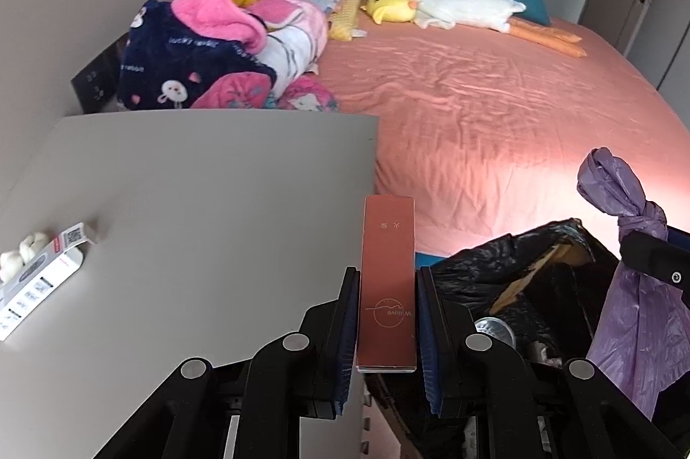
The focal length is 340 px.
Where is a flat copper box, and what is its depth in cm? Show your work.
Pixel: (389, 283)
Opposite edges: (360, 283), (415, 283)
Size in pixels = 415 - 360 = 55 px
Real size ~ 1.8 cm
Distance from the camera = focal length * real size / size in pixels = 340 * 1.8 / 55 = 11.1 cm
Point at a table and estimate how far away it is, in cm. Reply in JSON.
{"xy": [199, 196], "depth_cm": 25.2}
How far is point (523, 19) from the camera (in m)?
1.444
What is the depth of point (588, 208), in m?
0.840
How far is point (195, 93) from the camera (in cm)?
42.1
